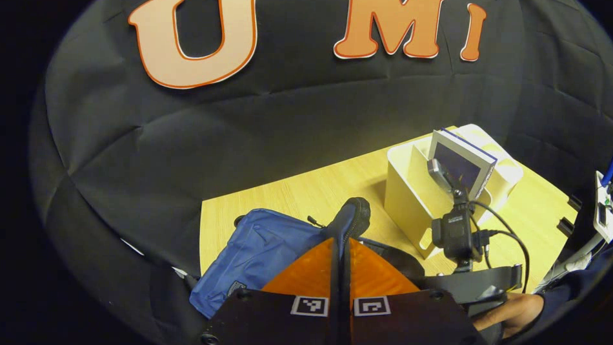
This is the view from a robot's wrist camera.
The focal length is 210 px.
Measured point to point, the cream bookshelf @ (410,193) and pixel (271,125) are 0.39 m apart.
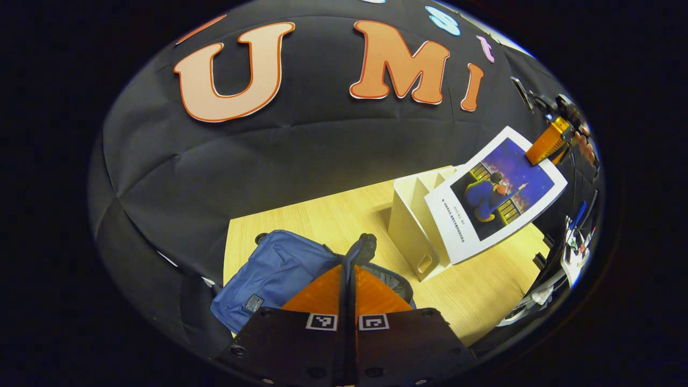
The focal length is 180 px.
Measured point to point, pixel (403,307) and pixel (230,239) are 0.64 m apart.
